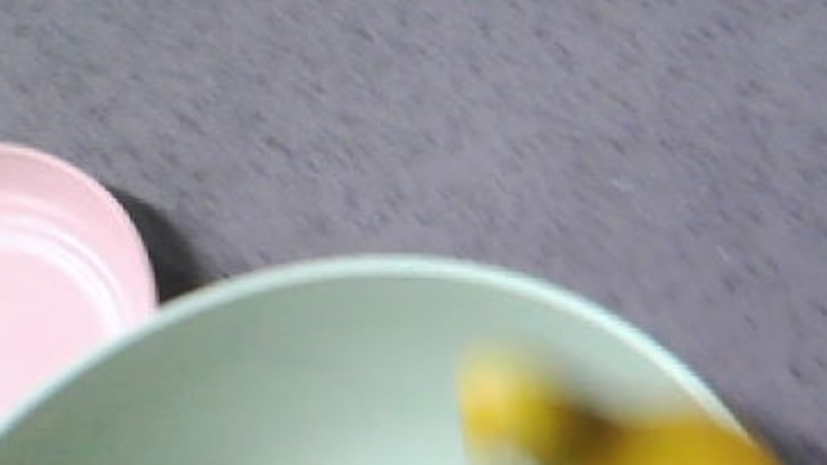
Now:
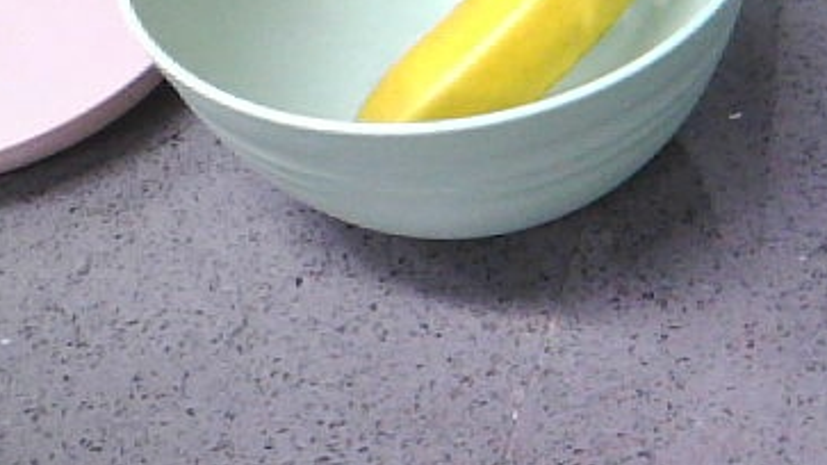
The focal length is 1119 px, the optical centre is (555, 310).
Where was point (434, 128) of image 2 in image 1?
out of view
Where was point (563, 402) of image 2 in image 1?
out of view
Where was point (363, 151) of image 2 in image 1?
out of view
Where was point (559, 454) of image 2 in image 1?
out of view
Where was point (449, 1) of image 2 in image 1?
out of view
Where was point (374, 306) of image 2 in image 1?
out of view
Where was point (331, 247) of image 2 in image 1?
out of view
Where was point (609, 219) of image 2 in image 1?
out of view
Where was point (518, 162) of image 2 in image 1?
out of view
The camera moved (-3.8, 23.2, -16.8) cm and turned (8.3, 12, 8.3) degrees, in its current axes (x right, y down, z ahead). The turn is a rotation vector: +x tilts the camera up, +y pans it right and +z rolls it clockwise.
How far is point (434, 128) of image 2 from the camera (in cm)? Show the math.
In image 1: out of view, so can't triangulate
Estimated depth ~ 28.1 cm
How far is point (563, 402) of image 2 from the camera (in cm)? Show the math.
In image 1: out of view, so can't triangulate
Estimated depth ~ 34.4 cm
